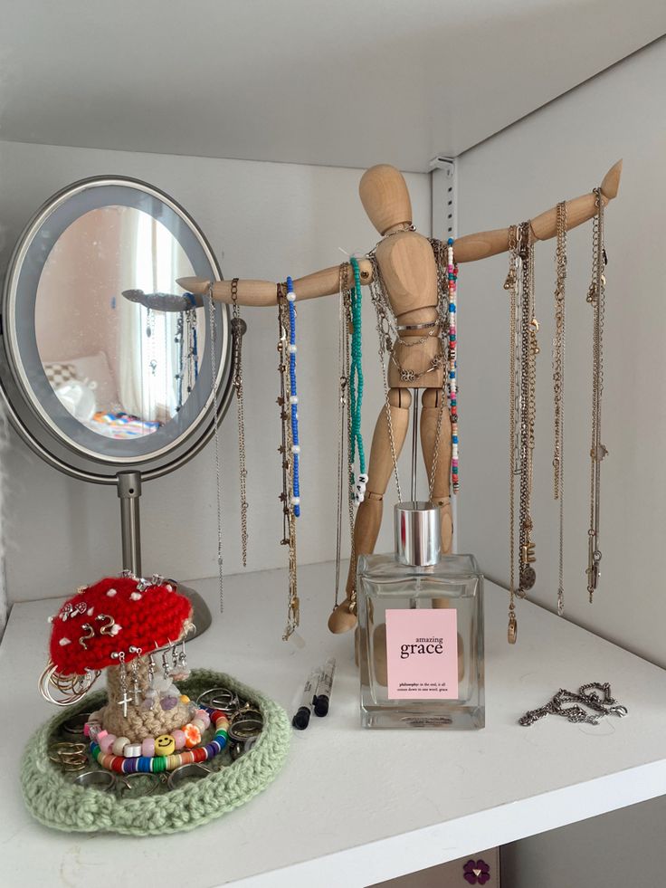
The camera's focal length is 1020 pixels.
Length of the blue beaded necklace seen at (294, 397) (m)? -> 0.160m end to end.
What width must the gripper clear to close on the teal beaded necklace seen at (356, 382) (m)? -> Maybe 0.009m.
Need to know how long the gold chain necklace seen at (597, 391) is before moving on. In m, please. -> I'd put the gold chain necklace seen at (597, 391) at 0.263m.
Looking at the picture, what's the actual width of the blue beaded necklace seen at (294, 397) (m)? -> Roughly 0.006m.
Determine the length of the green crochet dish seen at (162, 806). In m, please. -> 0.135m or so.
In the real world, how long is the wooden mannequin seen at (406, 309) (m)? -> It comes to about 0.300m.
For my depth test, please say which of the green crochet dish seen at (162, 806) and the wooden mannequin seen at (406, 309) is the farther object. -> The wooden mannequin, it's more distant.
What's the overall length of the teal beaded necklace seen at (356, 382) (m)? -> Around 0.162m, longest side.
